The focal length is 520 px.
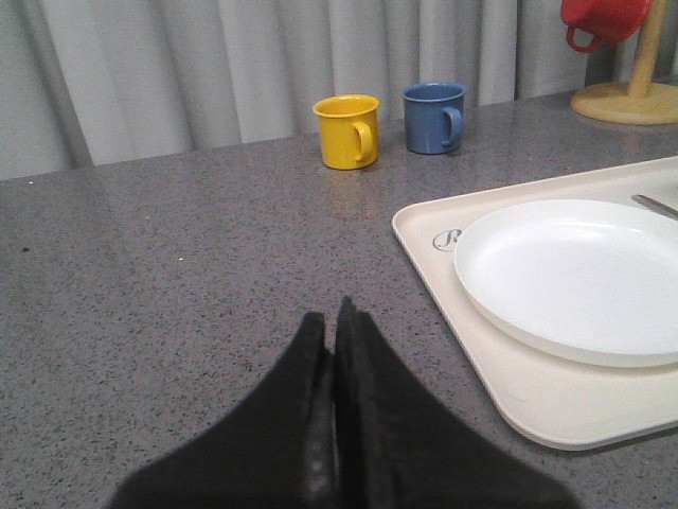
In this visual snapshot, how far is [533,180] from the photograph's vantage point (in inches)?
21.21

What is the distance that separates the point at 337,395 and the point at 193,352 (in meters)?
0.27

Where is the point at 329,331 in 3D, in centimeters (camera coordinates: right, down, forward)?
(-0.7, 7.1, 36.9)

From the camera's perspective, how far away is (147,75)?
657 millimetres

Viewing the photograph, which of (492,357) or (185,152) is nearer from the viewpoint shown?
(492,357)

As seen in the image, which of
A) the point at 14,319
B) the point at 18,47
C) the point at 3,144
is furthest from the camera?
the point at 3,144

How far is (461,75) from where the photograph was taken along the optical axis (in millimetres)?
748

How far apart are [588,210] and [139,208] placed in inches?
17.63

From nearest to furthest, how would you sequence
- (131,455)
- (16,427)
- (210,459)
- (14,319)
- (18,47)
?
(210,459) < (131,455) < (16,427) < (14,319) < (18,47)

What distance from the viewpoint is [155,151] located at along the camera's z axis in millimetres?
704

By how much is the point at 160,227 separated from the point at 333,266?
20.0cm

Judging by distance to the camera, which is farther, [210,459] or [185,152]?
[185,152]

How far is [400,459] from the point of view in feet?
0.21

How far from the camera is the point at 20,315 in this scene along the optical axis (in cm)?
41.7

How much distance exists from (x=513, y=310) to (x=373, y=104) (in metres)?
0.33

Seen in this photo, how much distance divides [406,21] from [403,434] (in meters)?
0.71

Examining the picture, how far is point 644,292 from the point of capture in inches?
14.29

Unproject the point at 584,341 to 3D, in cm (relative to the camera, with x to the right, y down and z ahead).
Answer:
(15.3, 7.0, 32.9)

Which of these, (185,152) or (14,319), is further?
(185,152)

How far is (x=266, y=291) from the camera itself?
0.41 meters

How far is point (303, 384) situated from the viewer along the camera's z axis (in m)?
0.09

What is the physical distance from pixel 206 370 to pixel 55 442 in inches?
3.60

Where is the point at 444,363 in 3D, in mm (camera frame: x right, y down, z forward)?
(66, 83, 327)
